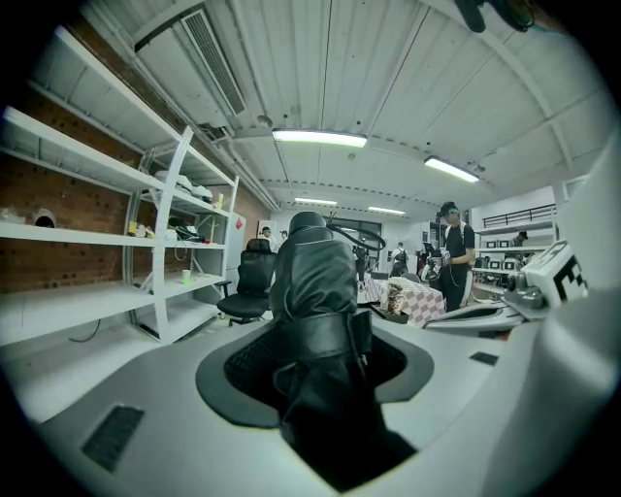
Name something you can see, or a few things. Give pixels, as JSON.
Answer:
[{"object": "umbrella", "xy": [315, 290]}]

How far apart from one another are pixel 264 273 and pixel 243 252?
1.315ft

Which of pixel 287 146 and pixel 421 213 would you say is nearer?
pixel 287 146

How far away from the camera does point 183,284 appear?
1122 millimetres

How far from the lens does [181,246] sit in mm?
1034

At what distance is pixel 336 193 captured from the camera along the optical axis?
12.606 feet

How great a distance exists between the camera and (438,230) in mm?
5055

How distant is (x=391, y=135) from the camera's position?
1722 millimetres

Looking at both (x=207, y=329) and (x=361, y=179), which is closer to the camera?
(x=207, y=329)

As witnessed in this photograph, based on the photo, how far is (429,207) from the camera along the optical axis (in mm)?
3879

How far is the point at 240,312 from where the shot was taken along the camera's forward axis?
48.38 inches

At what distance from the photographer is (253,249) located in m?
1.770

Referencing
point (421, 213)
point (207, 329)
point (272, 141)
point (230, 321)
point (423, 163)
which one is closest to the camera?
point (207, 329)

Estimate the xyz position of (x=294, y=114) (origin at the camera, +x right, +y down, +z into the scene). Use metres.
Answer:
(-0.248, -1.809, 1.585)

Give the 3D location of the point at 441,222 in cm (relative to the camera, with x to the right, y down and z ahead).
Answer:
(566.0, -106.2, 517.6)

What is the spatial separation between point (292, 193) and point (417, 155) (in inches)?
131.38

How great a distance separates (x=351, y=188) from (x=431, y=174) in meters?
1.997

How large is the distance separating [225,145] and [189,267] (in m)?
1.932
